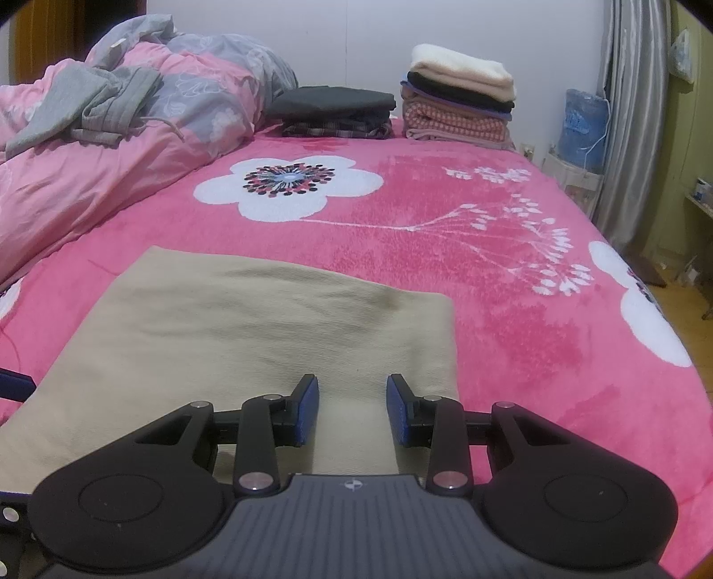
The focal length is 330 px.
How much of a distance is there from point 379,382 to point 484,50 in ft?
5.63

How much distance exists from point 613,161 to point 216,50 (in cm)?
162.2

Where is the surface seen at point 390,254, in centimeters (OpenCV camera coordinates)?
(3.2, -4.5, 28.0)

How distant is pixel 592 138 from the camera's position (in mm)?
1111

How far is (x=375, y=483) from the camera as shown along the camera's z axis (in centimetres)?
5.6

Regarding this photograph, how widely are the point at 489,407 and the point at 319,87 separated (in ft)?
2.67

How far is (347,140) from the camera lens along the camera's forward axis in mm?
616

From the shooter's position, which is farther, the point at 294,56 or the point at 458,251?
the point at 294,56

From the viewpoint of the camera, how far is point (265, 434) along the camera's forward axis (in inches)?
2.93

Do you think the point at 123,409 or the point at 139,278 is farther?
the point at 139,278

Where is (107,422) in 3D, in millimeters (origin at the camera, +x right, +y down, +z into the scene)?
(-111, 53, 114)

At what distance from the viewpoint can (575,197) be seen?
1.33 m

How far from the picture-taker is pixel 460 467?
0.06 m

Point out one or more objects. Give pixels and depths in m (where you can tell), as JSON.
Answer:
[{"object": "beige garment", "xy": [249, 321], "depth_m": 0.152}, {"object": "curtain", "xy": [633, 134]}]

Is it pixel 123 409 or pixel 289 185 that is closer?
pixel 123 409

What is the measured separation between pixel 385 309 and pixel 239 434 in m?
0.10

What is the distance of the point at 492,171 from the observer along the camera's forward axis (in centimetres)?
46.1

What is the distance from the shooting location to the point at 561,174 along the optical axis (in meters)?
1.31
